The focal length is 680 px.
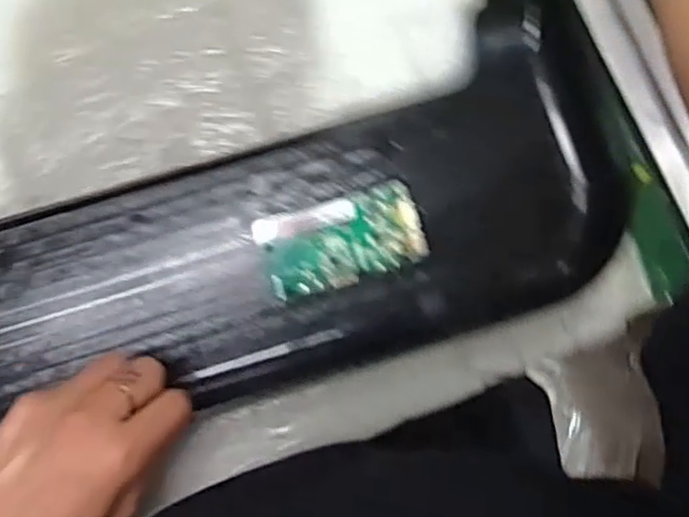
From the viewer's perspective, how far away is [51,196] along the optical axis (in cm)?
40.8

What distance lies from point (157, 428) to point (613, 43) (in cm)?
36.2

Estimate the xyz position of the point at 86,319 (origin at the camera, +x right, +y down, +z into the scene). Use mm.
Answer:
(-155, 36, 405)

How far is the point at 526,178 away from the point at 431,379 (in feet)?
0.439

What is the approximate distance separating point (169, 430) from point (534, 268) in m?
0.226

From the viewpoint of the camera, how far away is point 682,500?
350 millimetres

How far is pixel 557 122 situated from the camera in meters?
0.415

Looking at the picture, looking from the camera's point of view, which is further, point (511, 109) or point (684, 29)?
point (511, 109)

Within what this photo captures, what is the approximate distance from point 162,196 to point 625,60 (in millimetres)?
309

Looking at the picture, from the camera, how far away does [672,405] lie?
1.172 feet

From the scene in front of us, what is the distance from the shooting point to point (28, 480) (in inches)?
12.11

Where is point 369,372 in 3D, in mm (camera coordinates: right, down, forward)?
(14, 66, 417)

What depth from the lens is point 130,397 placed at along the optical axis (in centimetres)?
33.7

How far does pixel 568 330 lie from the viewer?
1.361 ft

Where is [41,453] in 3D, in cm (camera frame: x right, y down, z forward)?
(-13.8, 8.8, 31.3)

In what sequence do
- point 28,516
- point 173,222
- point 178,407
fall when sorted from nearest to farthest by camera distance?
point 28,516 < point 178,407 < point 173,222

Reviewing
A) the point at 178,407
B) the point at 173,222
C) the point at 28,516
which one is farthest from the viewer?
the point at 173,222

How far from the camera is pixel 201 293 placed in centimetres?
41.1

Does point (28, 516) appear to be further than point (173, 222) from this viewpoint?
No

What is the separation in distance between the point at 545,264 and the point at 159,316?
23.2cm

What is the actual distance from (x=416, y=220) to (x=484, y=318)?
0.234 feet

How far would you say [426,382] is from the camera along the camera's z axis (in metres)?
0.422

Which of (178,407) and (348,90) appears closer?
(178,407)
